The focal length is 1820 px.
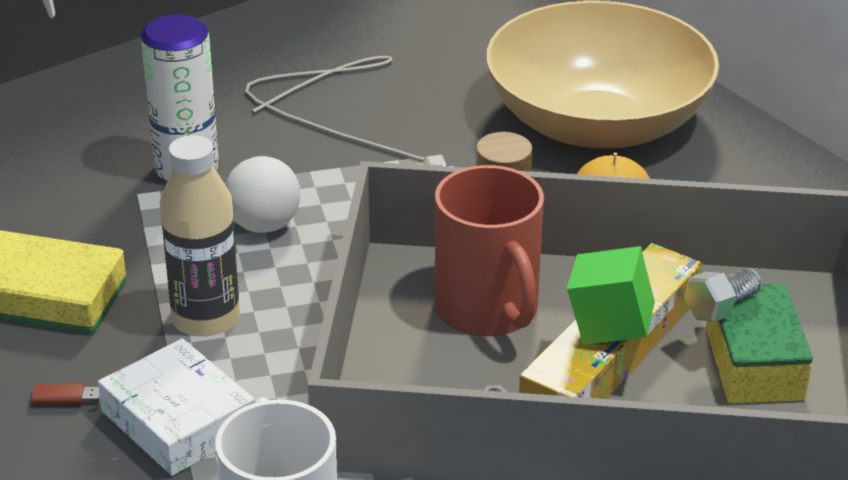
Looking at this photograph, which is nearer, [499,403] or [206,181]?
[499,403]

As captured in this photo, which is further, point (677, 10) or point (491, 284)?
point (677, 10)

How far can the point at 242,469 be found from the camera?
1.134m

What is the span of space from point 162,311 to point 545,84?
1.421 ft

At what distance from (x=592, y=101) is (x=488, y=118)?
9.4 cm

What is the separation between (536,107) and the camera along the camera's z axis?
1.481 metres

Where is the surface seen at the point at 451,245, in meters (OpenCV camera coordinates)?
(0.020, 0.004, 1.297)

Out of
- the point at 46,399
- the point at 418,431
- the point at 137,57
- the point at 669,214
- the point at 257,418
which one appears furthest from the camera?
the point at 137,57

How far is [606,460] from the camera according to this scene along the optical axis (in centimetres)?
119.1

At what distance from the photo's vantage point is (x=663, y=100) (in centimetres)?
158.4

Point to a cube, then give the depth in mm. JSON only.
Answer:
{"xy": [611, 295], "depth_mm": 1237}

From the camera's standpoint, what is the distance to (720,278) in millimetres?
1273

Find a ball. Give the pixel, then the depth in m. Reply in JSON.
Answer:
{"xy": [263, 194], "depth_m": 1.400}

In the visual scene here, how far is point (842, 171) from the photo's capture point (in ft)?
4.967

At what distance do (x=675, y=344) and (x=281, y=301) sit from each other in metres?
0.295

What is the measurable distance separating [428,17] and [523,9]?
0.092m

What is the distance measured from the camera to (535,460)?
1198 mm

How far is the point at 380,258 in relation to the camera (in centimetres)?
140.8

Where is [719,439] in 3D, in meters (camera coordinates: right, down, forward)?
(0.190, 0.128, 1.170)
